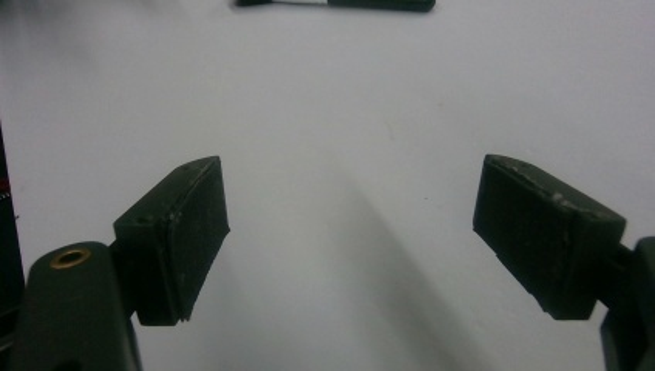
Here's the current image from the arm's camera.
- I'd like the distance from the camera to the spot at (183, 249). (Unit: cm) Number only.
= 7.5
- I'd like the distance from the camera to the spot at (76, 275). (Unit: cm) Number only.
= 6.3
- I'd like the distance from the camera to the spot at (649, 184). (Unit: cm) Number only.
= 15.2
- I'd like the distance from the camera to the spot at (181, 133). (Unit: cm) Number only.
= 20.3
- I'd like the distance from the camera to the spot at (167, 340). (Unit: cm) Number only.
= 14.4
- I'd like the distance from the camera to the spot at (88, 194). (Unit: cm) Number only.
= 19.0
